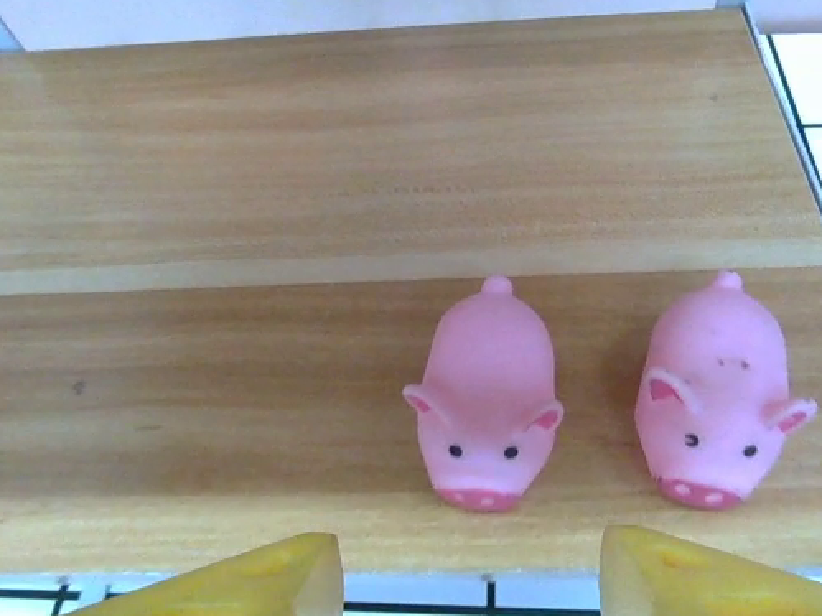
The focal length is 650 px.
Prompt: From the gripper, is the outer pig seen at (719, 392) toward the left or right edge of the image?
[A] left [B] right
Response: B

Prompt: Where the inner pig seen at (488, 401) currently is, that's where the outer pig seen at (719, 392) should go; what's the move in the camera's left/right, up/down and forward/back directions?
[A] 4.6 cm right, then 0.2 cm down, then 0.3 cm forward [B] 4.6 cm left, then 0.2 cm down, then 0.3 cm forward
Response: B

